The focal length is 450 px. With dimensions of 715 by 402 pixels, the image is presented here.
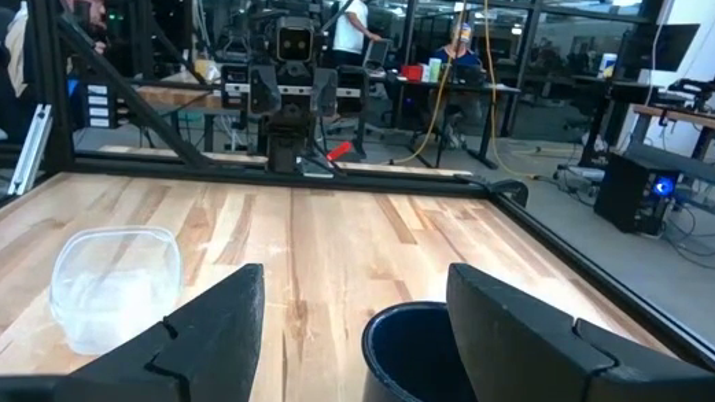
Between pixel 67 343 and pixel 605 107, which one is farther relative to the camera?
pixel 605 107

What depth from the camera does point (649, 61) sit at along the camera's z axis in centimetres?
371.1

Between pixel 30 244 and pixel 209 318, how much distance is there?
0.497 meters

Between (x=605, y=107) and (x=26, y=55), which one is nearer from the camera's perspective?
(x=26, y=55)

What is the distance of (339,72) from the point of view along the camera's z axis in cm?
57.2

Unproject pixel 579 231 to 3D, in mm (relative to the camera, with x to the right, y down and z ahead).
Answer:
(1488, 206, 3104)

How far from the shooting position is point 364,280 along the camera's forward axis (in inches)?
18.77

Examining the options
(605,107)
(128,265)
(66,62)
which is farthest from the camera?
(605,107)

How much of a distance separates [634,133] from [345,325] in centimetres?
392.6

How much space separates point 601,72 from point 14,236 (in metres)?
4.589

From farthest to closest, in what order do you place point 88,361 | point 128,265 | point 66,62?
point 66,62 → point 128,265 → point 88,361

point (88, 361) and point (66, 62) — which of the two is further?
point (66, 62)

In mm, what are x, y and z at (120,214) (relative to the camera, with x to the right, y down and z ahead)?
(-308, 18, 553)

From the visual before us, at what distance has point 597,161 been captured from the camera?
399.5 centimetres

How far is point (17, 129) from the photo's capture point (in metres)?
0.766

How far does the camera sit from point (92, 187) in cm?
62.4

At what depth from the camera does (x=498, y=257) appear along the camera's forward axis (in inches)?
22.83

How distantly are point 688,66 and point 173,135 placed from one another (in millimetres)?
4620

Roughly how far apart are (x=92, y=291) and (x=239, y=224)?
21.7 centimetres

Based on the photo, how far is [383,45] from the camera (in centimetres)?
397.1

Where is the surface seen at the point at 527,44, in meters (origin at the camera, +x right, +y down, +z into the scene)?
(1.583, -1.463, 4.325)

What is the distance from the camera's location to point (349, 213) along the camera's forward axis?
655 millimetres

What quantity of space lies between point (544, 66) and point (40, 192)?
15.120 ft
